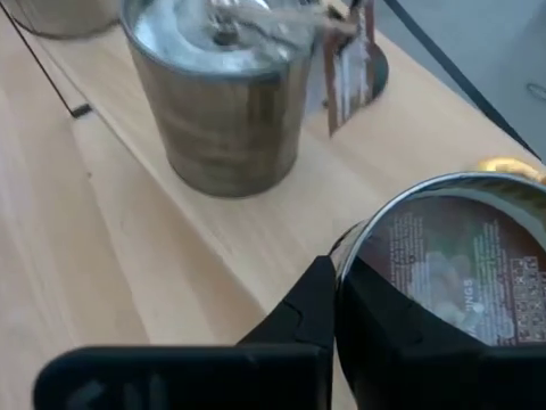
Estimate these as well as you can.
Determine whether the surface at column 59, row 339 or the surface at column 510, row 196 is closer to the camera.
Answer:
the surface at column 510, row 196
Is the surface at column 331, row 273 or is the surface at column 198, row 197 the farther one from the camera?
Answer:
the surface at column 198, row 197
Depth estimate for the surface at column 60, row 342, please. Report lengths in millimeters. Roughly is fine.
Answer:
302 mm
Find the depth of the surface at column 385, row 287. Report lengths in millimeters. Roughly is fine.
Answer:
80 mm
